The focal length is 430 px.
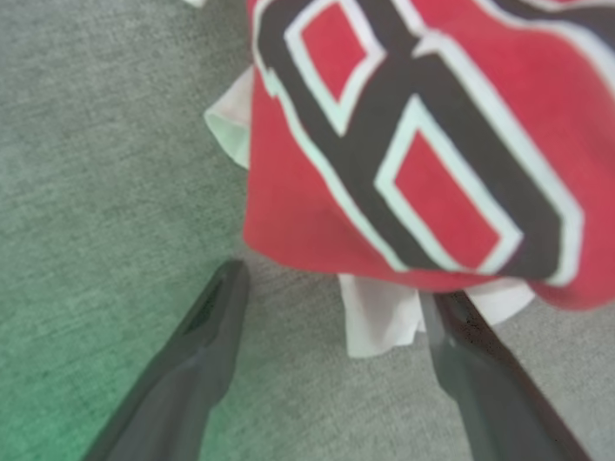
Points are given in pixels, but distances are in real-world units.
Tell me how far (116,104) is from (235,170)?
2.7cm

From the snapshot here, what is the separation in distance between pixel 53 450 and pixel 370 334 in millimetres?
69

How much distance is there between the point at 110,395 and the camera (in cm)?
9.0

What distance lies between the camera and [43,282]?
0.086 meters

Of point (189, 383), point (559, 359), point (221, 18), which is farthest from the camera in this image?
point (559, 359)

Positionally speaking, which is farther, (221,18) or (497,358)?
(221,18)

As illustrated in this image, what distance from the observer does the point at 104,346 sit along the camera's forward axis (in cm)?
9.0

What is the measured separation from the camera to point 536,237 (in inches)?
1.93

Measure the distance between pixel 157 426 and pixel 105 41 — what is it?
0.248 ft

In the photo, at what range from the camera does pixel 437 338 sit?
0.082m

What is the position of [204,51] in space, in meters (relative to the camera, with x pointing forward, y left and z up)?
(0.096, 0.023, 0.040)

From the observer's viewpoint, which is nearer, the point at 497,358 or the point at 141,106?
the point at 497,358

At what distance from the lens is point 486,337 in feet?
0.253

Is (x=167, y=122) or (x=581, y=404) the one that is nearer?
(x=167, y=122)

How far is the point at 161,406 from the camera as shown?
6.9cm

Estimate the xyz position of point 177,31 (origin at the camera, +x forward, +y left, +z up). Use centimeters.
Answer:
(9.5, 2.8, 4.3)

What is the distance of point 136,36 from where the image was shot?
0.302ft

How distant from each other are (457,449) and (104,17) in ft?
0.464

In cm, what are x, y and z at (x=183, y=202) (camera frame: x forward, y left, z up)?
(9.4, 2.7, 0.6)

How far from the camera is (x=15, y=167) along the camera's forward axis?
85 millimetres

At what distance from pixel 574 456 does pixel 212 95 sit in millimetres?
94

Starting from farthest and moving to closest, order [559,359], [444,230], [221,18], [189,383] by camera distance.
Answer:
[559,359] > [221,18] > [189,383] > [444,230]

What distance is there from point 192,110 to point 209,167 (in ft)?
0.042
